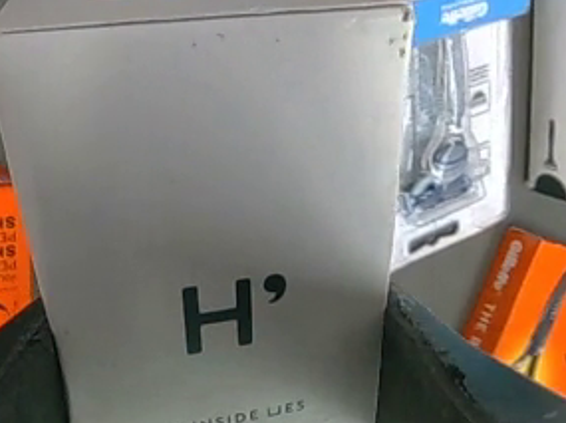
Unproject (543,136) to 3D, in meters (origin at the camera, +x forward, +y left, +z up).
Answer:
(0.418, -0.136, 0.040)

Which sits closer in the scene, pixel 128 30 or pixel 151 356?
pixel 128 30

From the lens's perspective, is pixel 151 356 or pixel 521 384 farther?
pixel 151 356

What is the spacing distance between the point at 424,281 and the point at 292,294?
1.004ft

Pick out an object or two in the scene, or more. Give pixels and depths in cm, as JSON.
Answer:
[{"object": "long white razor box", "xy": [213, 316], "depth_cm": 11.6}]

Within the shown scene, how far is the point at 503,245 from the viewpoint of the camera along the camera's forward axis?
44.1 cm

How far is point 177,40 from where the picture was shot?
3.73 inches

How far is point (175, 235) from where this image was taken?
0.108 meters

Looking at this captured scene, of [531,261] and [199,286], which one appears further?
[531,261]

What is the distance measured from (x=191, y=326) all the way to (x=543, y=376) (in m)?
0.397

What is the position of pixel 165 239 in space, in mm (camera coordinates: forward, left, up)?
(107, 16, -4)

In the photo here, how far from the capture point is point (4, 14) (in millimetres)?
98

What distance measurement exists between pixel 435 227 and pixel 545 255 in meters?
0.072

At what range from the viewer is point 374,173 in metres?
0.112

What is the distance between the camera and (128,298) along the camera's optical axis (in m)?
0.111

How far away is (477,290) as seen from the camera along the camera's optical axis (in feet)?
1.456

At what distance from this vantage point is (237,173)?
0.346ft

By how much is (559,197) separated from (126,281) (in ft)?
1.167
